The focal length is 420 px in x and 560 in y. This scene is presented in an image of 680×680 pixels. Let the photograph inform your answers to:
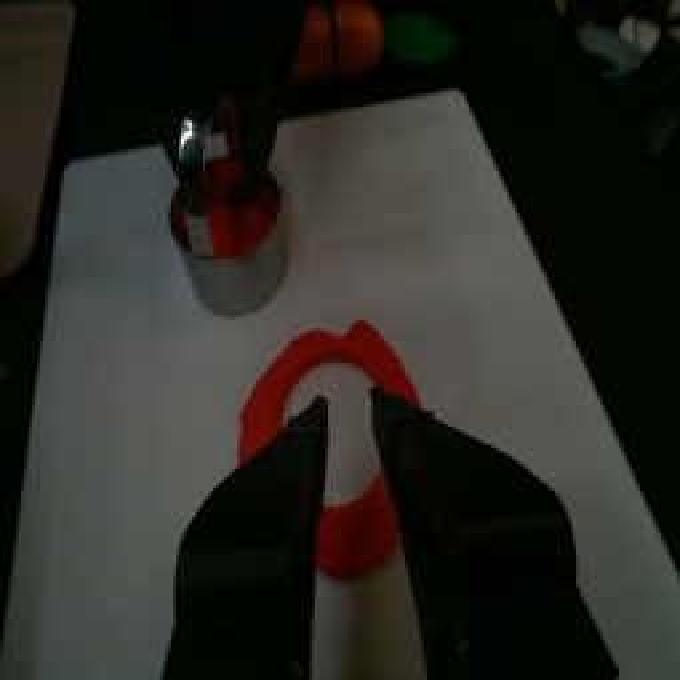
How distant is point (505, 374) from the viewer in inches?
8.19

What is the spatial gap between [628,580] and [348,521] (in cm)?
11.7

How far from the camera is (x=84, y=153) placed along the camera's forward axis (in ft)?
0.905

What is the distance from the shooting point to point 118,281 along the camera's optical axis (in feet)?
0.764

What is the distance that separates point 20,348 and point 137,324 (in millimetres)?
60

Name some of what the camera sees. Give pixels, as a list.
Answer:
- ring (361, 537)

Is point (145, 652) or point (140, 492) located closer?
point (145, 652)

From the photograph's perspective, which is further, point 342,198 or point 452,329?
point 342,198

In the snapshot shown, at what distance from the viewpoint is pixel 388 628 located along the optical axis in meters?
0.163

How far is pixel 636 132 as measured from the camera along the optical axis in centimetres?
28.3

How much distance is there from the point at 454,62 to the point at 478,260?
0.480ft

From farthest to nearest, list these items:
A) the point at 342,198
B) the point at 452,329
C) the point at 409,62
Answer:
the point at 409,62
the point at 342,198
the point at 452,329

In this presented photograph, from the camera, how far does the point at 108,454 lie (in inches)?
7.59

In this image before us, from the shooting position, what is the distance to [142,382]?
0.682ft

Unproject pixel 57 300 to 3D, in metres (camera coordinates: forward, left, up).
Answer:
(0.228, 0.156, 0.017)

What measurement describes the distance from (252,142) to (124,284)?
10.3 cm

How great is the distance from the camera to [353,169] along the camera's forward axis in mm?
268

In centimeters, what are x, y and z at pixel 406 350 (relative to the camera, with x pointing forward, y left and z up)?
(21.4, -3.4, -0.4)
